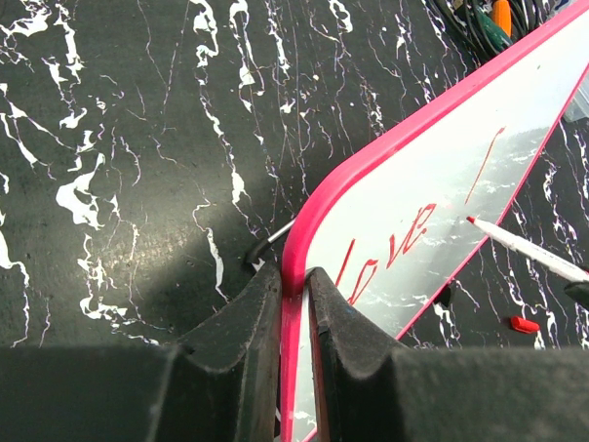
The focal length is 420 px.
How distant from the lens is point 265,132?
0.395 meters

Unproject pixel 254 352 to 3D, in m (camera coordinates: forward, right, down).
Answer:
(0.075, -0.007, 0.023)

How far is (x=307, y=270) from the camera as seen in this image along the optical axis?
0.136 meters

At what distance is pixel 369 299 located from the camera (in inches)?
9.07

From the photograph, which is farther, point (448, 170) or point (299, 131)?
point (299, 131)

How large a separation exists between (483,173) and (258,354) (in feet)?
0.770

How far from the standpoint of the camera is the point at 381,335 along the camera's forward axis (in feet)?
0.276

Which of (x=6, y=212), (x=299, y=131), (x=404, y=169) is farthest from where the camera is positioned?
(x=299, y=131)

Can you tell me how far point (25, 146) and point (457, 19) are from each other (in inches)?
21.73

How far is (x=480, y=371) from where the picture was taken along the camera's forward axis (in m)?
0.032

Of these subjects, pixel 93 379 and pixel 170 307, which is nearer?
pixel 93 379

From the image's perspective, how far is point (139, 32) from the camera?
0.355 meters

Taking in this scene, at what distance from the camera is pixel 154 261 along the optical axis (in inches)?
12.74

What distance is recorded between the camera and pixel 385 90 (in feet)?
1.584

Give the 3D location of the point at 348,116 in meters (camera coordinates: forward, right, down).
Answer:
(0.448, 0.058, -0.111)

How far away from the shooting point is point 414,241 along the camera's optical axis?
9.29 inches

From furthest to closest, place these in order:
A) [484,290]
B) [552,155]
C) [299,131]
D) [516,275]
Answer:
1. [552,155]
2. [516,275]
3. [484,290]
4. [299,131]

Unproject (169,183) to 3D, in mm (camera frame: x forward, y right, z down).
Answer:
(341, -101, -30)

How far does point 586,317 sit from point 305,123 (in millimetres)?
494

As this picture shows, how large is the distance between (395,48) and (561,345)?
44.0cm

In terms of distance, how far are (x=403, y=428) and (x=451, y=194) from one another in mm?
217

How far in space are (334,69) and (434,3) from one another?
0.742 ft
